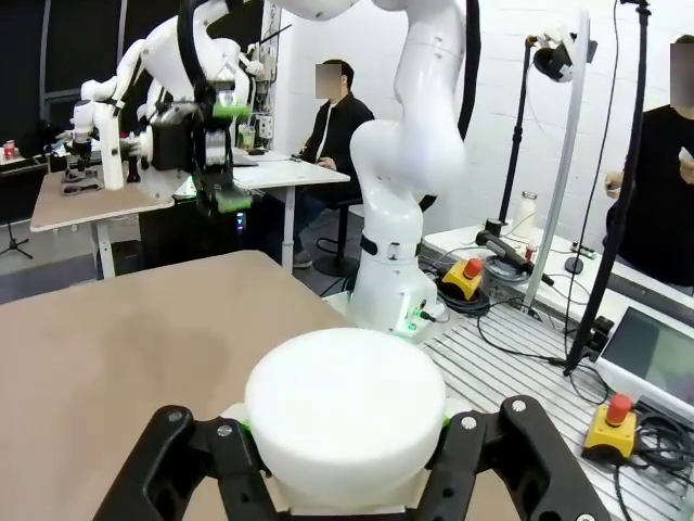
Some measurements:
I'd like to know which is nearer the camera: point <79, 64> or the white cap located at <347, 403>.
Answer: The white cap located at <347, 403>
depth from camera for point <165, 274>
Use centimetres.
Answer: Approximately 63.6 centimetres
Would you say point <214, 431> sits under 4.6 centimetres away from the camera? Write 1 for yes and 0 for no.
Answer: 0
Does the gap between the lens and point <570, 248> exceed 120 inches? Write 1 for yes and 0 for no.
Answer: 0
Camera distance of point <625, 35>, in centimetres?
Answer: Approximately 162.1 centimetres
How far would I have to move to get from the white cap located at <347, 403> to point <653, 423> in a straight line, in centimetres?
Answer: Approximately 73.1 centimetres
